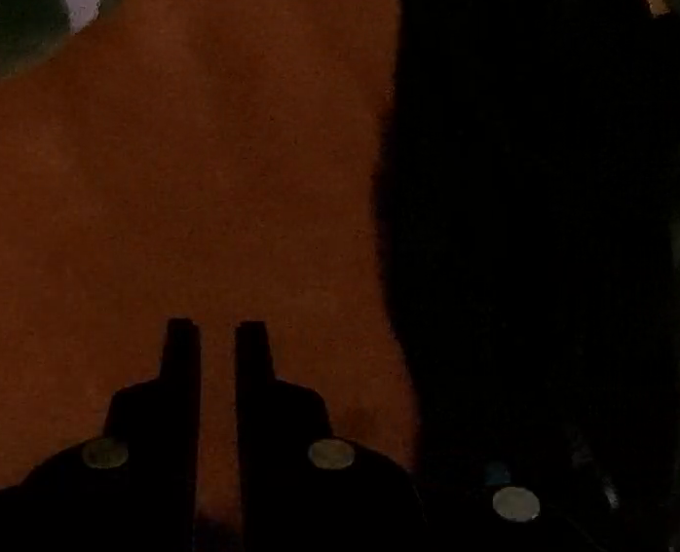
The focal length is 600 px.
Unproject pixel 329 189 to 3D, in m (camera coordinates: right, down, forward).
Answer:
(-0.004, -0.036, 0.249)

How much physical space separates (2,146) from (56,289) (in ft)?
0.162

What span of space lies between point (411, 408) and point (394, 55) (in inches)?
6.61

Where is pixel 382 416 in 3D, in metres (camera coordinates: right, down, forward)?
(0.020, 0.061, 0.257)

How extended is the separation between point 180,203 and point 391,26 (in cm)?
15.4

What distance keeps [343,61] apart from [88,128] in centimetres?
12.7

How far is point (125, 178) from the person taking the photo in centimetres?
19.1

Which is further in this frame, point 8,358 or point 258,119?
point 258,119

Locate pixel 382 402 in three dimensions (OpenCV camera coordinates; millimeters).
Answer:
(20, 55, 258)

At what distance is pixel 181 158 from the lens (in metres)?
0.206

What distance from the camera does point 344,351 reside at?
0.811 ft

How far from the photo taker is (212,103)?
21.6 cm

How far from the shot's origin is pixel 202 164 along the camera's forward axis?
0.211 m

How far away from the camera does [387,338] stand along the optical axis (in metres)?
0.262

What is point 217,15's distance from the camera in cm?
22.0

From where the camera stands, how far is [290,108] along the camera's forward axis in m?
0.240

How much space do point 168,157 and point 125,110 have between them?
0.074ft

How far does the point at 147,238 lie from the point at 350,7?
0.155 m

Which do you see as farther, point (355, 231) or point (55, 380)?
point (355, 231)

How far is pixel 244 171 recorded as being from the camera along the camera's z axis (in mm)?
223
